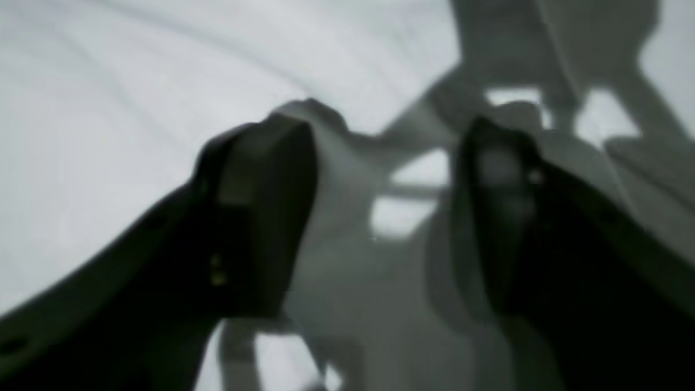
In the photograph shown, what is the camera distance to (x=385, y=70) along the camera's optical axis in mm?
110

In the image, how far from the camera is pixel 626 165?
0.346ft

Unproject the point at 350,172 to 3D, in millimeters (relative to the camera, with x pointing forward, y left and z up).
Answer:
(115, -1, 6)

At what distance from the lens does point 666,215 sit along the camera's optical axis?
0.106m

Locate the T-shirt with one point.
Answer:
[93,73]

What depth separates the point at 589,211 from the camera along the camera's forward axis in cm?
7.5

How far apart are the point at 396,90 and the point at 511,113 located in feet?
0.092

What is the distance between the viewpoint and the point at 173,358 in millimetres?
80

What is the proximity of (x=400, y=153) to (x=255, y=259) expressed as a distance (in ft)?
0.145

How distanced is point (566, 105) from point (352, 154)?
5.3cm

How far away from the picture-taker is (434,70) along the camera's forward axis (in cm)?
10.7

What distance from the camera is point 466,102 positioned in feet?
0.352

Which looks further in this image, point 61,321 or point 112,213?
point 112,213

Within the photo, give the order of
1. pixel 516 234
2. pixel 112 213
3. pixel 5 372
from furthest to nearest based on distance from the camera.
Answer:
pixel 112 213 → pixel 516 234 → pixel 5 372

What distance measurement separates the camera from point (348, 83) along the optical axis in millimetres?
112

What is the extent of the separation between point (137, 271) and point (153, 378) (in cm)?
1.8

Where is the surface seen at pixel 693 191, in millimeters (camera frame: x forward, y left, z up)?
(105, -84, 1)
